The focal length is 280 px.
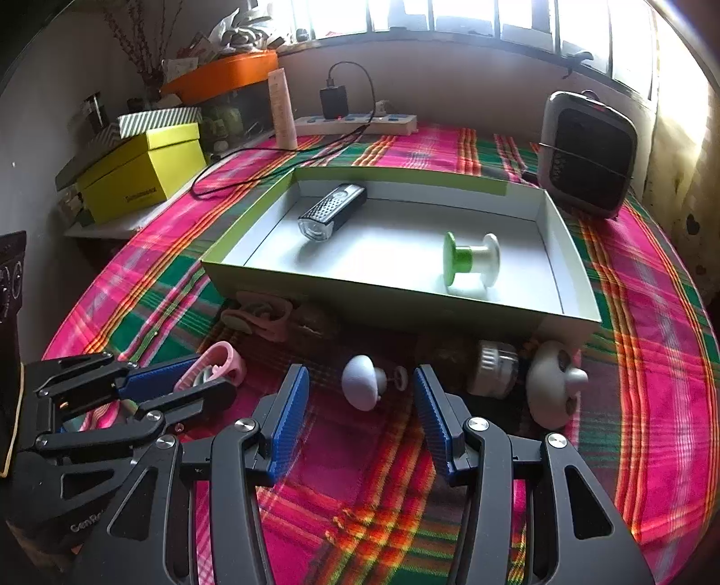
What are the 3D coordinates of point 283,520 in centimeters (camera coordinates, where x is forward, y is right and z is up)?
(9.2, -3.3, -9.8)

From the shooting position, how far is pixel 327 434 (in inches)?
4.75

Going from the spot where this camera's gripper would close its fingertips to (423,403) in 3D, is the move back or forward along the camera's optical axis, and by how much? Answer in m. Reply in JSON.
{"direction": "back", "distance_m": 0.030}

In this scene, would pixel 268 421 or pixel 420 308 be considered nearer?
pixel 268 421

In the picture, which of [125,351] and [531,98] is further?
[531,98]

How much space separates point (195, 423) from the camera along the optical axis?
0.10m

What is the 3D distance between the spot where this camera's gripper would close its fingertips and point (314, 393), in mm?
26

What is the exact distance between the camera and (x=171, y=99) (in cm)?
38.2

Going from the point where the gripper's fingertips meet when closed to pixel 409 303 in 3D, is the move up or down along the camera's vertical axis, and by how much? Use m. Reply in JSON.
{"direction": "up", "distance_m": 0.036}

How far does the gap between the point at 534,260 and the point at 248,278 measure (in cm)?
20.2

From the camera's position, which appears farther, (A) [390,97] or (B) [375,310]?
(A) [390,97]

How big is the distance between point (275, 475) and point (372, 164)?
0.33 meters

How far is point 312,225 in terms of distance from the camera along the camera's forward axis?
0.664 feet

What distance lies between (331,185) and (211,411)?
22.0cm

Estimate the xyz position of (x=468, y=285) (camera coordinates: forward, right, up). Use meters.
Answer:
(0.170, 0.072, 0.011)

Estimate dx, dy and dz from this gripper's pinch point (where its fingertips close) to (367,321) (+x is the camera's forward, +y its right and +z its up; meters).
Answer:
(0.026, 0.004, 0.025)

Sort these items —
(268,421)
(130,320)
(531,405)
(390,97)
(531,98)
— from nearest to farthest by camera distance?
(268,421)
(531,405)
(130,320)
(531,98)
(390,97)

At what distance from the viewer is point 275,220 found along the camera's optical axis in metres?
0.23

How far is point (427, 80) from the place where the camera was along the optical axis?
1.405 ft

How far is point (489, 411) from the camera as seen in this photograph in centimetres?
11.8

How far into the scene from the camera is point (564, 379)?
9.9cm

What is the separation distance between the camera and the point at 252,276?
15.2 centimetres

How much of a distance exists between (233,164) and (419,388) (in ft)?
1.50

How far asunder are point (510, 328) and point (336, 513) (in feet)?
0.39

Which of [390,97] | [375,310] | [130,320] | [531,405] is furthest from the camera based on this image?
[390,97]

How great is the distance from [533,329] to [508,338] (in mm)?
14

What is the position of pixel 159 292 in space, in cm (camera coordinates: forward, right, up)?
(20.3, -17.8, 0.9)
